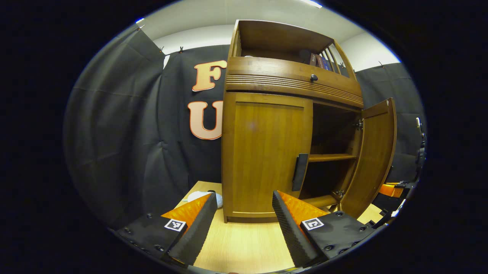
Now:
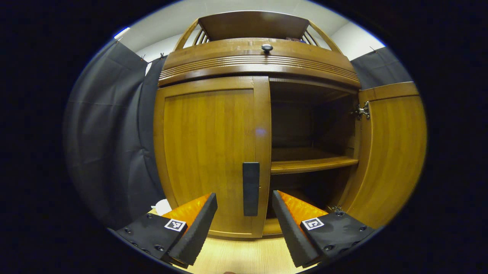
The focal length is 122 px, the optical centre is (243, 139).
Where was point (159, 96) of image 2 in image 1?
[229, 100]
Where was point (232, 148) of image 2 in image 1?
[288, 145]
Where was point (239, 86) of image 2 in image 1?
[295, 104]
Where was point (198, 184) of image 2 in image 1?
[259, 171]
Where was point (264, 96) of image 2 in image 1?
[309, 113]
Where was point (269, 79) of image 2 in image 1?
[313, 101]
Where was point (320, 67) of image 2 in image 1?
[340, 93]
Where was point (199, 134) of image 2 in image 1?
[267, 135]
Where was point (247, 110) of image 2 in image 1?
[299, 121]
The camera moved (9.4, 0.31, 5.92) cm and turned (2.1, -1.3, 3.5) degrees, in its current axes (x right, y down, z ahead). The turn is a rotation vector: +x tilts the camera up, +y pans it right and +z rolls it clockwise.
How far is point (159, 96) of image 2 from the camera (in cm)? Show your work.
In image 1: (229, 100)
Lens distortion: too large to triangulate
Estimated depth ≈ 13.2 cm
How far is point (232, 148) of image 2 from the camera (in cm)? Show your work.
In image 1: (288, 145)
Lens distortion: small
Without the rotation = (288, 145) rotated by (-2.1, 1.3, -3.5) degrees = (292, 147)
Shift in x = 292 - 232 = 60 px
Pixels from centre = 292 - 243 = 49 px
Depth = (focal length · move right - pixels from centre · move ahead) / shift = (122 · 9.4 - 49 · 5.92) / 60 = (1146.8 - 290.08) / 60 = 856.72 / 60 = 14.3 cm
